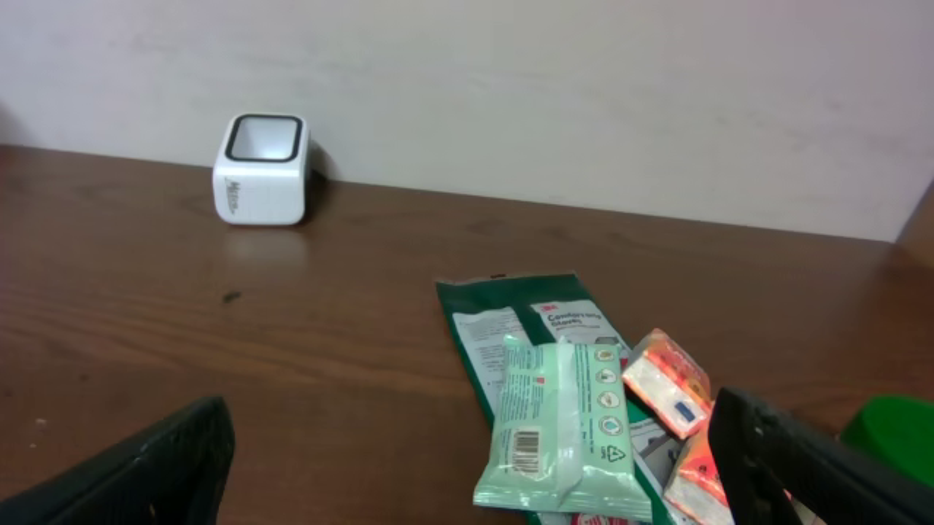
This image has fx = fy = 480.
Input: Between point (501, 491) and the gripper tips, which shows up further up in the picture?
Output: In the picture, the gripper tips appear further up.
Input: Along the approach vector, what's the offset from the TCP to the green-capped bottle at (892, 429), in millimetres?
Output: The green-capped bottle at (892, 429): 98 millimetres.
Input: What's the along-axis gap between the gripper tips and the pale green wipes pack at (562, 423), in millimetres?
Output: 129 millimetres from the fingertips.
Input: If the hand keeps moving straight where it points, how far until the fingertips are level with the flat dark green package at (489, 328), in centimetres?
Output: Roughly 24.3 centimetres.
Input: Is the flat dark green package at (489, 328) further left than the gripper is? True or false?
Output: False.
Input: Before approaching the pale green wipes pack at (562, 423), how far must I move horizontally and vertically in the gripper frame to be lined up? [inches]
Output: To line the gripper up with the pale green wipes pack at (562, 423) in its own frame, it should move 2.2 inches right and 4.7 inches down.
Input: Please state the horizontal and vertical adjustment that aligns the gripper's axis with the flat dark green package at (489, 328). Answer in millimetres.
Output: The gripper should go 19 millimetres right and 131 millimetres down.
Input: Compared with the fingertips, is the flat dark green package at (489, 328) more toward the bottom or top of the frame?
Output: The flat dark green package at (489, 328) is nearer the top of the frame than the fingertips.
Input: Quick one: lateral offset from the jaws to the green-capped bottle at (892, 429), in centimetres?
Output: Something like 20.2 centimetres right.
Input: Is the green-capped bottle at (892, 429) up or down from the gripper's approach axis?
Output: To aim directly at the green-capped bottle at (892, 429), the end effector must shift, in its own frame, down.
